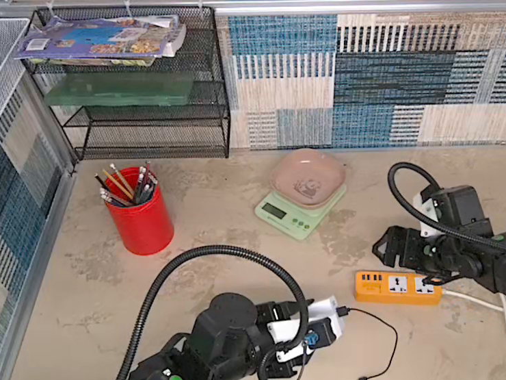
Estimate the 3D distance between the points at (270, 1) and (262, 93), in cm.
21.6
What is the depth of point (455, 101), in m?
1.178
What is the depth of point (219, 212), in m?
1.127
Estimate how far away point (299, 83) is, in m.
1.126
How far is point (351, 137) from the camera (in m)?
1.250
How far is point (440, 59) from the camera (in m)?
1.097
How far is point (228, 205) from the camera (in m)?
1.150
